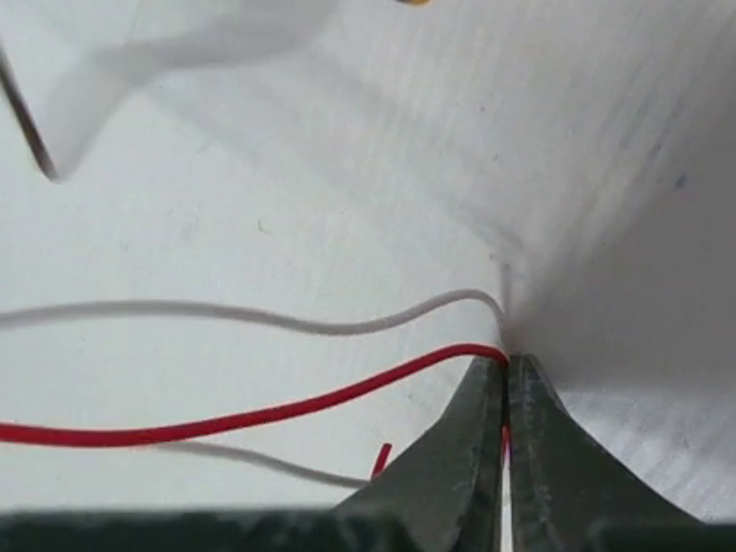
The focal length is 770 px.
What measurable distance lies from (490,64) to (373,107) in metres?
0.026

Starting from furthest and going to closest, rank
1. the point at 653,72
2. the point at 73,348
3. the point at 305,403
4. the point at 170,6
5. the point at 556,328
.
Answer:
the point at 73,348 > the point at 305,403 > the point at 170,6 > the point at 556,328 > the point at 653,72

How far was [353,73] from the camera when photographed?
0.145m

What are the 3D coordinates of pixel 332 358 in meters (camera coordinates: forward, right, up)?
(0.181, -0.007, -0.019)

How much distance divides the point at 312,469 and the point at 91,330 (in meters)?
0.077

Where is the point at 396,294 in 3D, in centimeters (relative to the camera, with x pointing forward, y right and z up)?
(16.1, 0.6, -0.4)

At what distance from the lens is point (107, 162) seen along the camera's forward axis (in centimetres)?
19.7

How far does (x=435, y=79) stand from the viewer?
135 millimetres

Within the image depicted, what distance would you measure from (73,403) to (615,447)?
0.579ft

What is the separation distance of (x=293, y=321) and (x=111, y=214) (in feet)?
0.186

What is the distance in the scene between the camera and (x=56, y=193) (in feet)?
0.702

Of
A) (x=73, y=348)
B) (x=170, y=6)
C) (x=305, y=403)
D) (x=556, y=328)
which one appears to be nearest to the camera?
(x=556, y=328)

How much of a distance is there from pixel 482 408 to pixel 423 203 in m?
0.051

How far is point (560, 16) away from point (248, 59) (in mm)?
67

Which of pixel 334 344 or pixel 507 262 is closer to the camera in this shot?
pixel 507 262

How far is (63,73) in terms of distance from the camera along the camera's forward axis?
0.632 ft

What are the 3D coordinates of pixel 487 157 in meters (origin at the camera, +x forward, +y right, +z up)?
(0.135, 0.021, 0.021)

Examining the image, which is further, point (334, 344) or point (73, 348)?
point (73, 348)

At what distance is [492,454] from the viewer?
0.092m

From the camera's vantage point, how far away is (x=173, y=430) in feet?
0.743

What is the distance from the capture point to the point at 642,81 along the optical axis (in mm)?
114

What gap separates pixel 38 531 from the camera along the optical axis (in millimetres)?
36

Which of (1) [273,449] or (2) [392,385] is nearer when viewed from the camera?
(2) [392,385]
